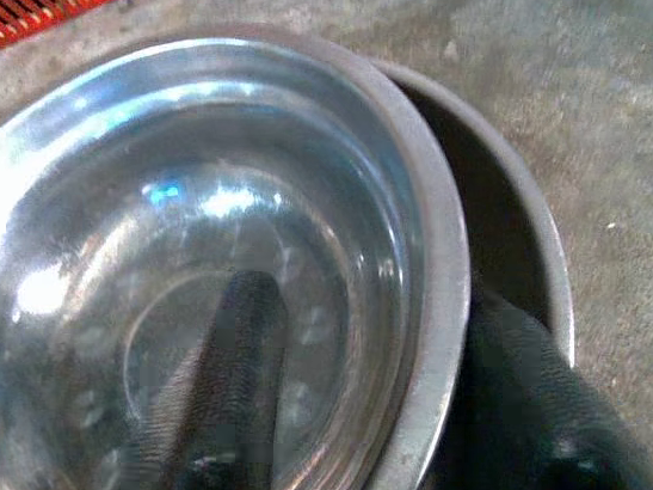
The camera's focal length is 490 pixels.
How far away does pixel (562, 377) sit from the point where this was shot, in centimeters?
Close to 6.6 centimeters.
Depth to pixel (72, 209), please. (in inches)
I'd estimate 6.4 inches.
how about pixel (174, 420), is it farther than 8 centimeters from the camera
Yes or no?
No.
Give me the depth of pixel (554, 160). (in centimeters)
It's 14.8 centimeters away.
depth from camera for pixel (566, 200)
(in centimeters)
Roughly 14.0 centimeters from the viewpoint.
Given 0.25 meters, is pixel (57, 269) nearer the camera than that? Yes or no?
Yes.
